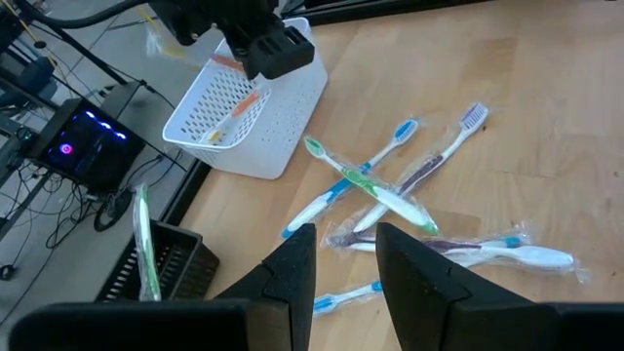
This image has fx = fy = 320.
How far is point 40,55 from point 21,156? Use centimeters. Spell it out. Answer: One hundred ten centimetres
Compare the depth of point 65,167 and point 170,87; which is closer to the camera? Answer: Point 65,167
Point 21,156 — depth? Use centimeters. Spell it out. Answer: One hundred eighty-five centimetres
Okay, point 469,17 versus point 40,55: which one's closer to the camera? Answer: Point 469,17
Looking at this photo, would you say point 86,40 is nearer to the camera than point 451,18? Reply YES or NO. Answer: NO
